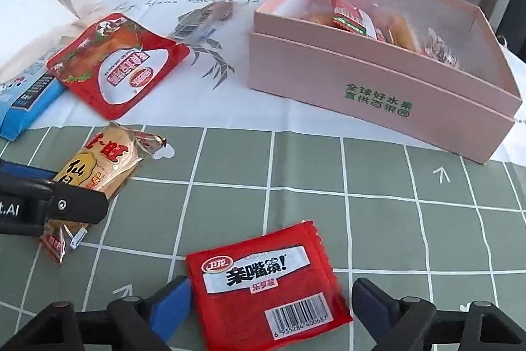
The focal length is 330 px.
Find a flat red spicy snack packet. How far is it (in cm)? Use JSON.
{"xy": [267, 296], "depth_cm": 15.1}
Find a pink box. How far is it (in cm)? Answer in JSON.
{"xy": [376, 87], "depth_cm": 20.0}
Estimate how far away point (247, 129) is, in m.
0.220
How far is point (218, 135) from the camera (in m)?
0.216
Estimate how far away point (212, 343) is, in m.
0.139
